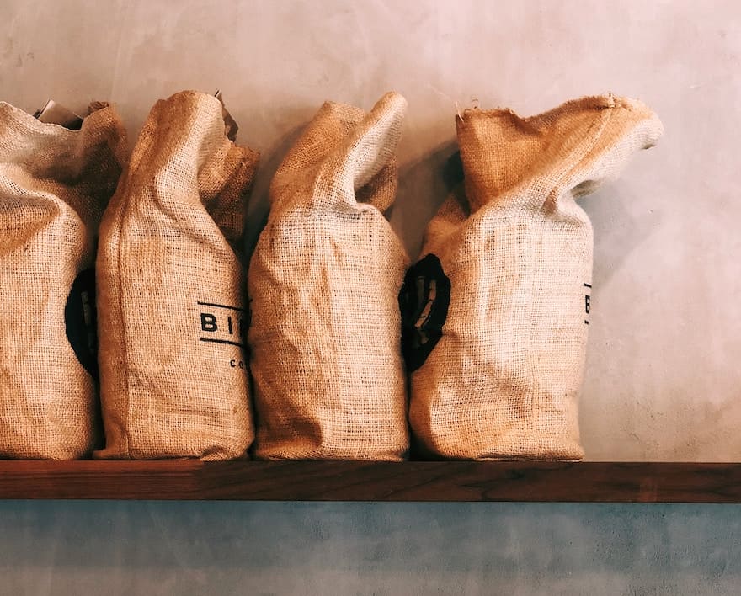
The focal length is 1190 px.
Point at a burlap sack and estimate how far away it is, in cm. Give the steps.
Pixel: (177, 291)
Edge pixels: (169, 455), (184, 92)
Size in pixels = sqrt((184 - 169)^2 + (455 - 92)^2) = 363 px
Actual size ≈ 39.0 cm
Distance from the camera = focal length * actual size / size in pixels = 1190 * 39.0 / 363 = 127.9 cm
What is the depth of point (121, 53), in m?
1.513
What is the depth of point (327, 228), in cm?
128.2
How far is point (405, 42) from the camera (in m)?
1.508
